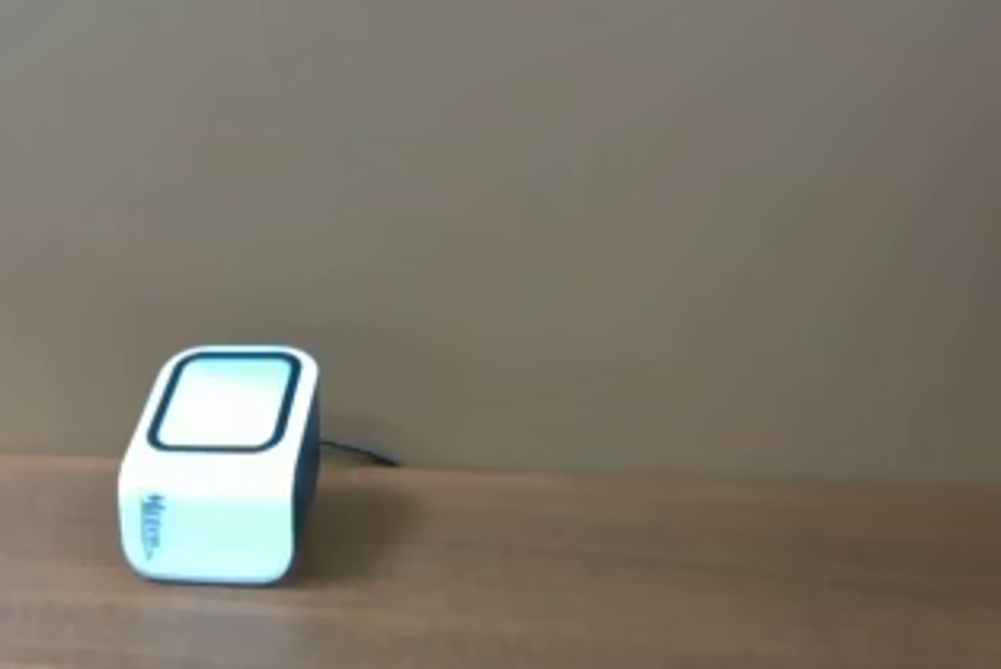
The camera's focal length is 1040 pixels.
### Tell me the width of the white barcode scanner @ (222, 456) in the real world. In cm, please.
approximately 9.6 cm

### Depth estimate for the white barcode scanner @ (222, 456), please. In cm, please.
approximately 51.5 cm

